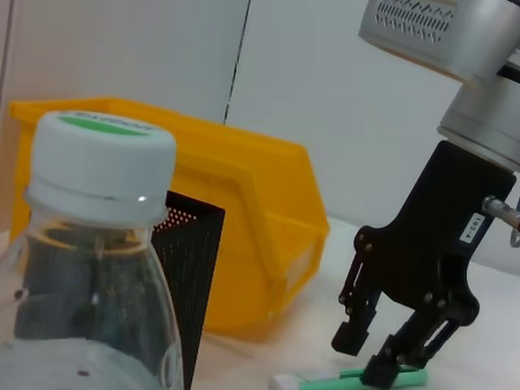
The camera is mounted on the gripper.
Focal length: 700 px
How much distance lies between the yellow bin at 293,225 and the bottle cap at 103,167, point to point? 42.1 cm.
Between the bottle cap at 103,167 and the yellow bin, which is at greater depth? The yellow bin.
Planning a pinch grasp on the bottle cap at 103,167: how wide is it? 3.0 cm.
